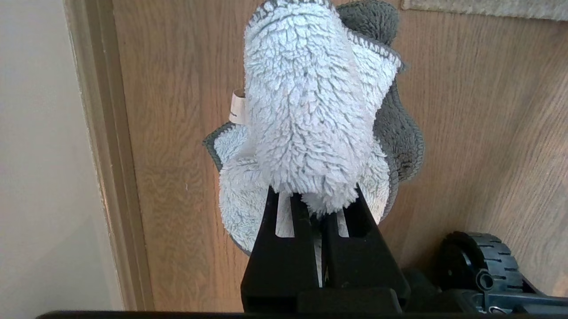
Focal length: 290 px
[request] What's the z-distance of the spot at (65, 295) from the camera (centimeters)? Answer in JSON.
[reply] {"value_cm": 38.0}
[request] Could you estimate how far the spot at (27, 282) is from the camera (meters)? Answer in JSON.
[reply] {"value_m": 0.321}
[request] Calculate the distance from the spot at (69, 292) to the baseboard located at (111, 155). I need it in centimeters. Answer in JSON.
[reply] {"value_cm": 19.2}
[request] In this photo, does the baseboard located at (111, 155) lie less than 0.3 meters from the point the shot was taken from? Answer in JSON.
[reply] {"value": false}
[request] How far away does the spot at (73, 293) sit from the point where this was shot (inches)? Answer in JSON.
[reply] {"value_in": 15.6}
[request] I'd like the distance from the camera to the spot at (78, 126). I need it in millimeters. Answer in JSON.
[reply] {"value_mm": 370}
